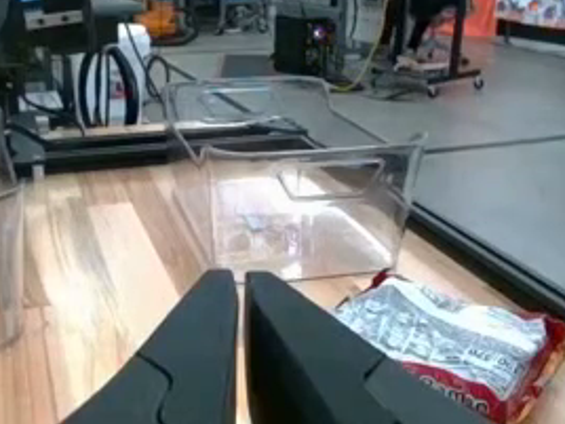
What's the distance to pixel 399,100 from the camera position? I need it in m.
approximately 4.961 m
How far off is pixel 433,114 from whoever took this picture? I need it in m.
approximately 4.608 m
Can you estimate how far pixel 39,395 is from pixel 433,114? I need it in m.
approximately 4.427 m
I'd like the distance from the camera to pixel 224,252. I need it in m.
approximately 0.533 m
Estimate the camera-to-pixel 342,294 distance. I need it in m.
approximately 0.522 m
